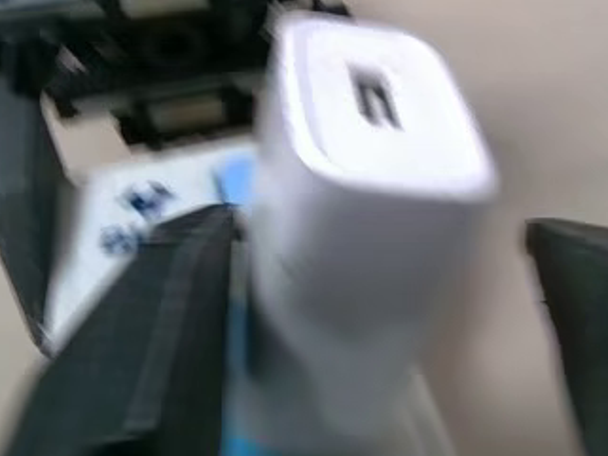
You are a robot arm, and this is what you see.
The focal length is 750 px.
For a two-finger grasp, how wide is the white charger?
2.5 cm
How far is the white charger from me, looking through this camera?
7.6 cm
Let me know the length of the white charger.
5.7 cm
